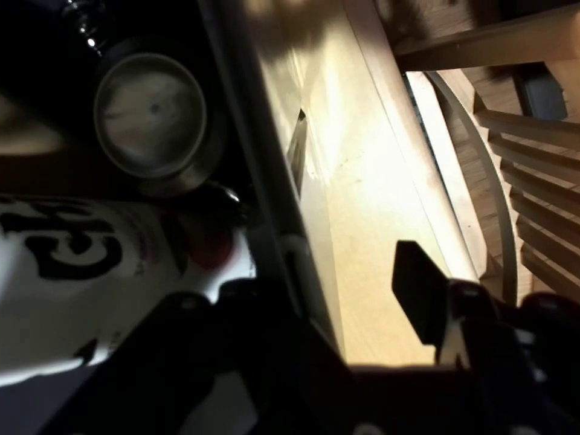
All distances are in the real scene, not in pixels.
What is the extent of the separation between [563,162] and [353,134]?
8.81 inches

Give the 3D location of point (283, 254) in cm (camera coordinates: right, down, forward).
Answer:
(-0.2, 0.9, 10.6)

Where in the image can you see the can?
[40,259]

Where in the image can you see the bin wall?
[258,150]

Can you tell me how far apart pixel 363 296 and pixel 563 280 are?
0.282m

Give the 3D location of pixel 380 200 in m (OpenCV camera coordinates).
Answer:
(0.095, -0.018, 0.482)

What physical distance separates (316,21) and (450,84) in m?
0.282

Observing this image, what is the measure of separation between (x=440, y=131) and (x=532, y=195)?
22.3 centimetres

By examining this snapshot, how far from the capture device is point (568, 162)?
483 mm

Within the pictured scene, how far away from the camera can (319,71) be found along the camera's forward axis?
44.5cm

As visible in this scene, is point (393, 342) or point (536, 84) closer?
point (393, 342)

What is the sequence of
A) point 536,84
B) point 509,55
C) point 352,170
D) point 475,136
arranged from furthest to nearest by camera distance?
point 536,84 > point 475,136 > point 352,170 > point 509,55

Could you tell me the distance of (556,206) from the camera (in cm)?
54.2

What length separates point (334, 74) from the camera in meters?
0.444

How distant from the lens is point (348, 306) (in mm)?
527

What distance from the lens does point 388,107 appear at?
1.472 ft

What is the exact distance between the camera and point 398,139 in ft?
1.501

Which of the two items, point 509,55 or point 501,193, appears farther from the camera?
point 501,193

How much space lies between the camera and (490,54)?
1.449ft
